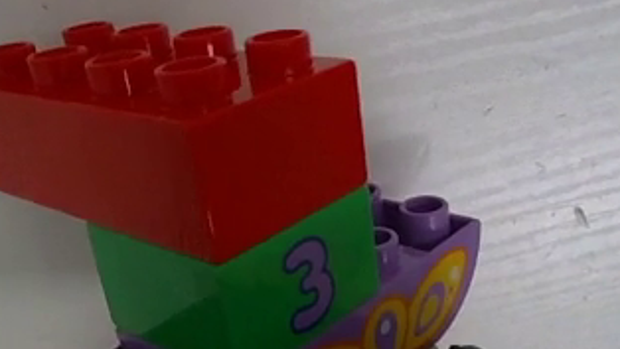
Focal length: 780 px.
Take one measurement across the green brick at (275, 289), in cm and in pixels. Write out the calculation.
Real span ≈ 4.5 cm
Opposite edges: (110, 312), (378, 275)
Span in pixels = √((378 - 110)² + (312 - 275)²) = 271 px
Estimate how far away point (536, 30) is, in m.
0.153
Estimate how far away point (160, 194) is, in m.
0.100
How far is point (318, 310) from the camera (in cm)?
11.5
